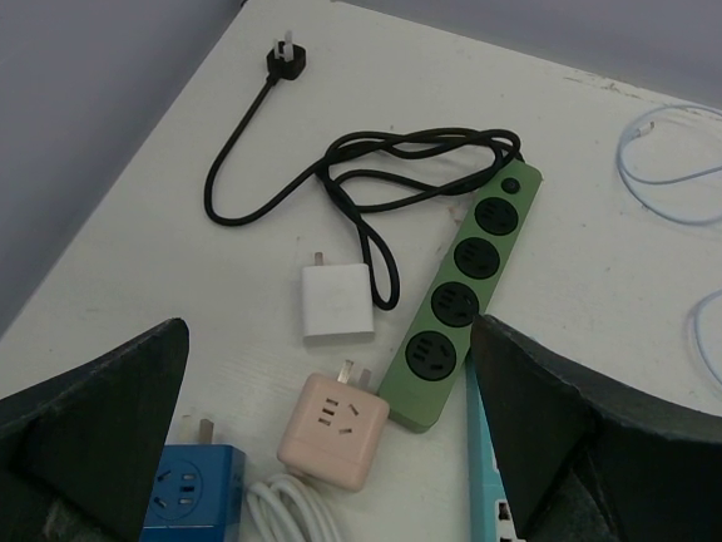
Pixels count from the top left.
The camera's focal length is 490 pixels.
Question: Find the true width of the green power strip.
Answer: 4.4 cm

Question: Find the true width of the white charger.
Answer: 5.2 cm

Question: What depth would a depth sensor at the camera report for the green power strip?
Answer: 34.4 cm

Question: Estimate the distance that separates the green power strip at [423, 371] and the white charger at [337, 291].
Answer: 8.5 cm

